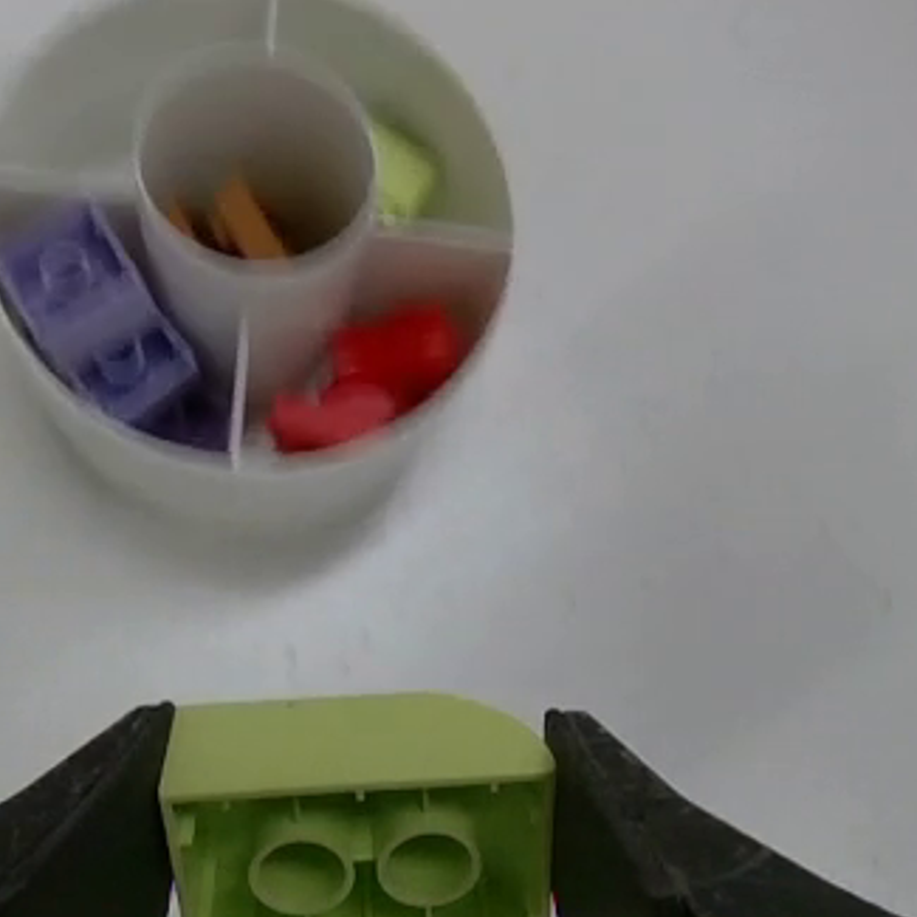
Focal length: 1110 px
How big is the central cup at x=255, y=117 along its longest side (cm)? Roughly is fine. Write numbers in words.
Nine centimetres.
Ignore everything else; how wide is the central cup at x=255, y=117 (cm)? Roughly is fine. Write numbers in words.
Six centimetres.
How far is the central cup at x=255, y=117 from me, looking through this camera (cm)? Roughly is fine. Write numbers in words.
Thirty centimetres.
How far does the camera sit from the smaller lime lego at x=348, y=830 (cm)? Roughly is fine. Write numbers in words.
Thirteen centimetres.
